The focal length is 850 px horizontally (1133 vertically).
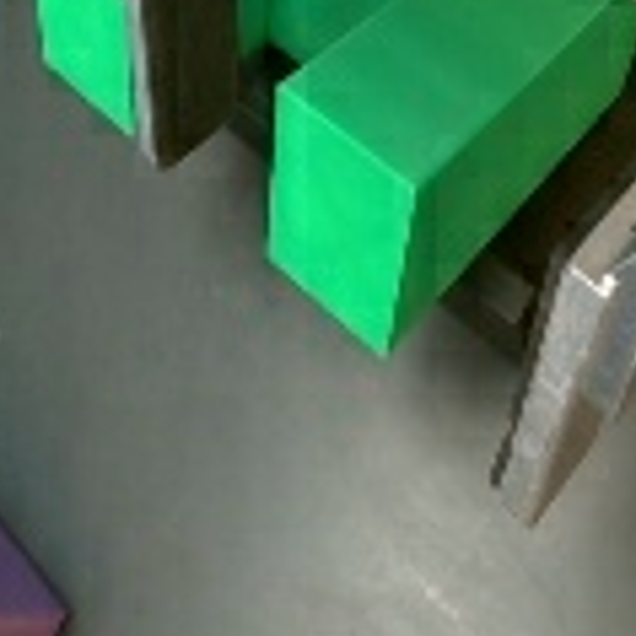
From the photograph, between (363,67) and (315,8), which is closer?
(363,67)

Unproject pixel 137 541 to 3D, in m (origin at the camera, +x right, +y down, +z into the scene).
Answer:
(-0.055, 0.051, 0.250)

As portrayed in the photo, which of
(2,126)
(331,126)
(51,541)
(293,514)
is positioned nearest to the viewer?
(331,126)

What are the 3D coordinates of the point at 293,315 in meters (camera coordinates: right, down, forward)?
(-0.007, 0.000, 0.247)

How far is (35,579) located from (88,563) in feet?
0.054

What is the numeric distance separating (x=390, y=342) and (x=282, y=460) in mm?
87

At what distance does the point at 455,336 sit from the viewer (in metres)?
0.231

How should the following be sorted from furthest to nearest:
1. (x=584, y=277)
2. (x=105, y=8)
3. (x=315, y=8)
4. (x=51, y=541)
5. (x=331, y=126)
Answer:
(x=51, y=541) > (x=315, y=8) > (x=105, y=8) > (x=331, y=126) > (x=584, y=277)

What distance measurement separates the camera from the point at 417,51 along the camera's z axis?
0.164m

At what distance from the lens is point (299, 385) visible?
0.796 feet

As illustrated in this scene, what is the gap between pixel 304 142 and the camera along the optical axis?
15.4 centimetres

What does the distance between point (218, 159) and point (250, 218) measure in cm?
1.9

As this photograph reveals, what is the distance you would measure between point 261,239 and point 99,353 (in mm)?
59

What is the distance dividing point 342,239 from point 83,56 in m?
0.073

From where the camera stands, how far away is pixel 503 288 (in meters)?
0.180

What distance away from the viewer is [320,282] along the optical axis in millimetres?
166

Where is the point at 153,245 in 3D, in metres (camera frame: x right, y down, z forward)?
(-0.052, -0.017, 0.267)

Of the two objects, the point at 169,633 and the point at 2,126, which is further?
the point at 2,126

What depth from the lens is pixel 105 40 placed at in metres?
0.182

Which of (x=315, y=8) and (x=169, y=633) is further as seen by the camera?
(x=169, y=633)

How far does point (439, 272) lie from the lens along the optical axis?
0.543ft

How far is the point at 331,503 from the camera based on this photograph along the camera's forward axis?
23.3cm

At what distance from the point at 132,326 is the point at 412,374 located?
9.0 cm
